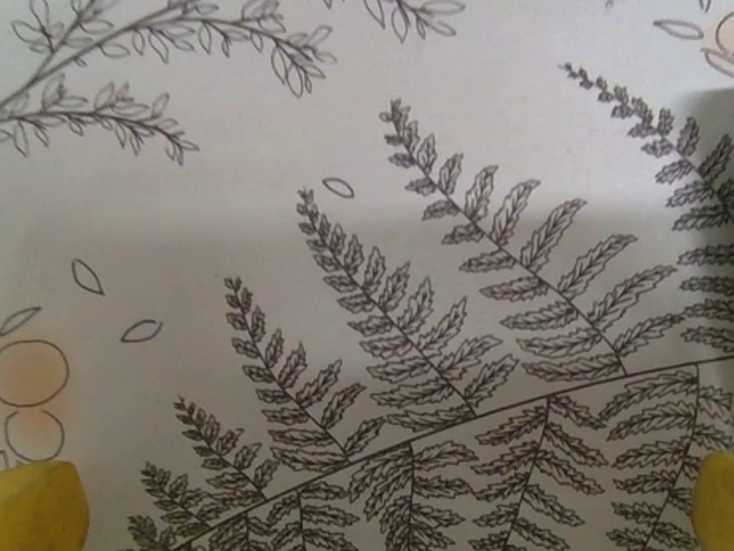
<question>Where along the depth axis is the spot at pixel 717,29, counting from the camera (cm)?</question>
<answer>9.6</answer>
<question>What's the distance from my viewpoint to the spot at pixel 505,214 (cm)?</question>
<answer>9.8</answer>
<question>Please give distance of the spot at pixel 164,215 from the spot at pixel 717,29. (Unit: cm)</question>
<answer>9.3</answer>
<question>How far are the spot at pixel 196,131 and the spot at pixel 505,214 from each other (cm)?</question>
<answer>5.1</answer>
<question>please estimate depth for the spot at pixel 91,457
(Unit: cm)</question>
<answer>10.1</answer>
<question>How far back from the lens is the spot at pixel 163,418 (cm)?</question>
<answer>10.1</answer>
